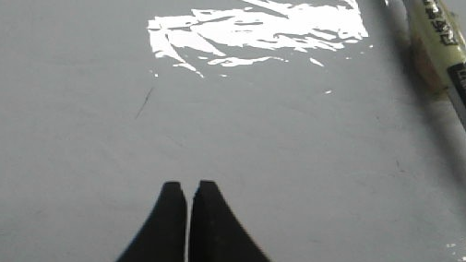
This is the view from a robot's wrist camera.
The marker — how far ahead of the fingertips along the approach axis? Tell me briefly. Approximately 4.4 inches.
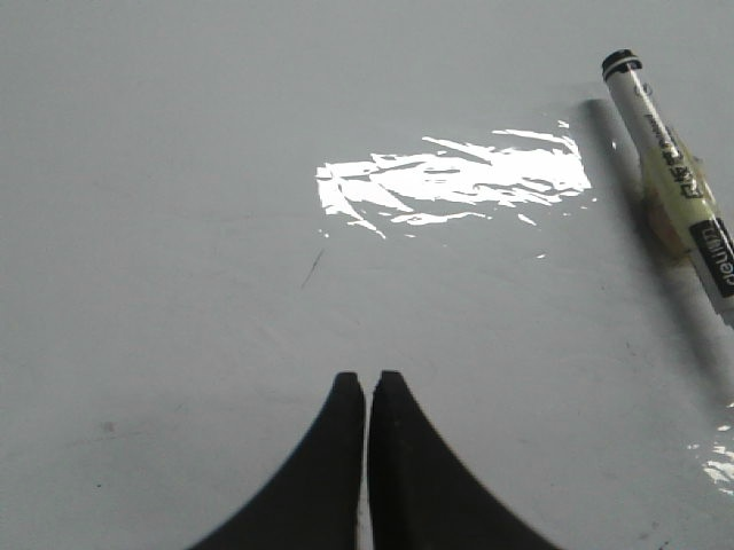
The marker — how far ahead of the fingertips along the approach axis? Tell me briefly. Approximately 4.4 inches.
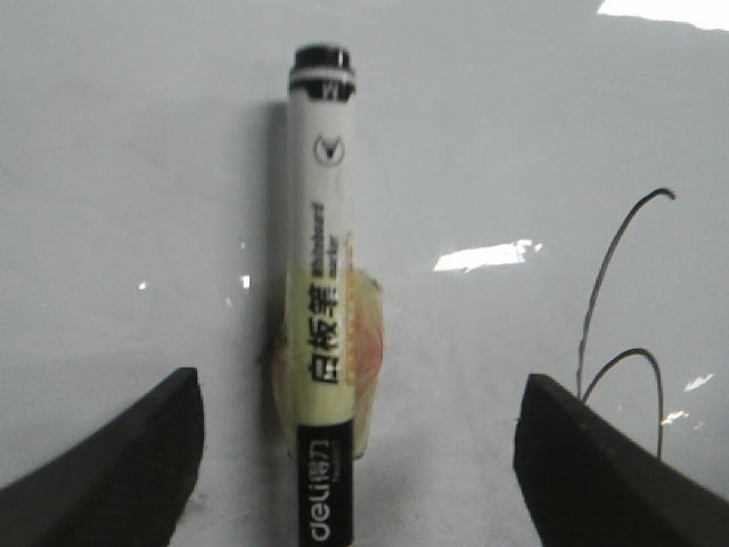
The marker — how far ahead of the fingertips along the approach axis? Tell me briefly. Approximately 0.4 inches.
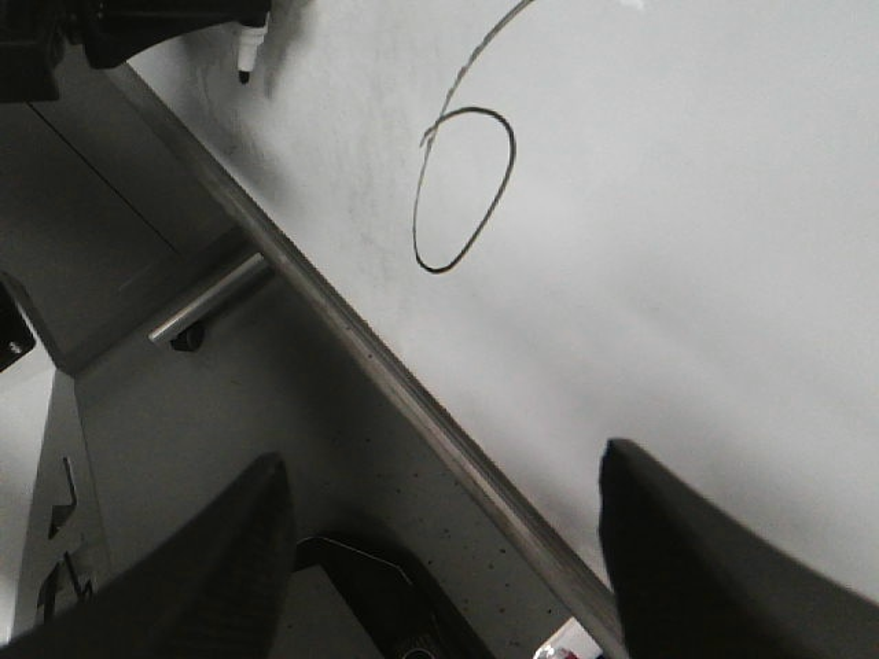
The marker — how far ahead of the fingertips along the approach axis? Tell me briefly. Approximately 8.8 inches.
